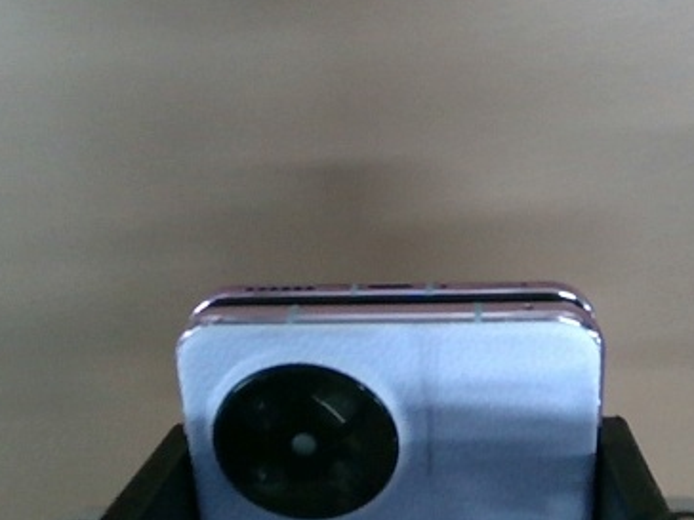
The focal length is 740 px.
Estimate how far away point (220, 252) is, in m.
0.261
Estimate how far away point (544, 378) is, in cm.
12.5
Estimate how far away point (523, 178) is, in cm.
25.0
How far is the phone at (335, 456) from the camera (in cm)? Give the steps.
Real size: about 7.1 cm
Edge pixels: (192, 459), (593, 453)
Apparent size = sqrt((593 - 192)^2 + (459 - 453)^2) = 401 px
Depth = focal length * real size / apparent size = 740 * 7.1 / 401 = 13.1 cm
